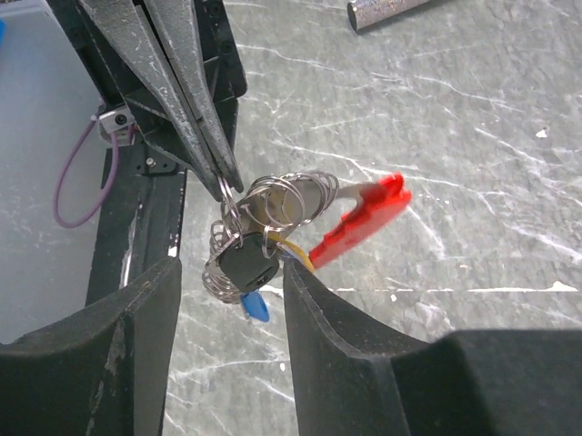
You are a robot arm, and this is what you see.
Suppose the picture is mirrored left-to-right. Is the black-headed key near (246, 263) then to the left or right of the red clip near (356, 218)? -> Right
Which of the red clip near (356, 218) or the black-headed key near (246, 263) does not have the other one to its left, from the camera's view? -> The black-headed key
